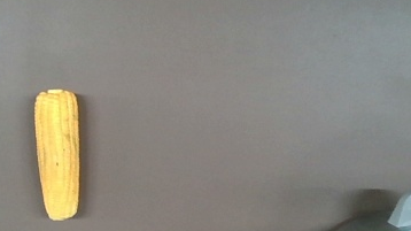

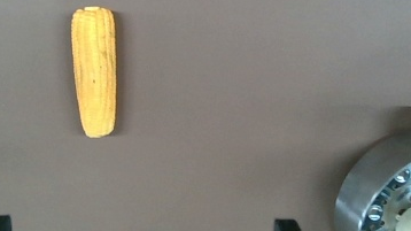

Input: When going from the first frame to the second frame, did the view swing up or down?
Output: Down
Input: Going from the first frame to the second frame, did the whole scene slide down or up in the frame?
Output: Up
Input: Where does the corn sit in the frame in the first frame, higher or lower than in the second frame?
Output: Lower
